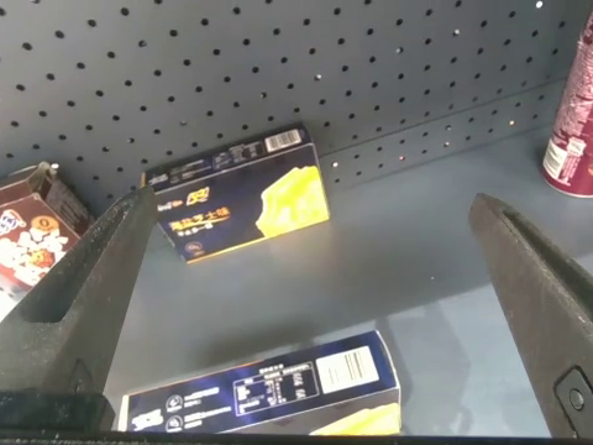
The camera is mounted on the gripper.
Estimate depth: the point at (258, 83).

roughly 34.9 cm

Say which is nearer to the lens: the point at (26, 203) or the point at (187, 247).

the point at (26, 203)

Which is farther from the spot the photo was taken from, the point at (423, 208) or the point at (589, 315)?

the point at (423, 208)

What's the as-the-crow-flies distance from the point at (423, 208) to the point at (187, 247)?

roughly 24.8 cm

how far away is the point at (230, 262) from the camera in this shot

roughly 42.5 cm

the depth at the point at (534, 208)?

roughly 39.9 cm

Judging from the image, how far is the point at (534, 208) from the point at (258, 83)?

roughly 28.8 cm

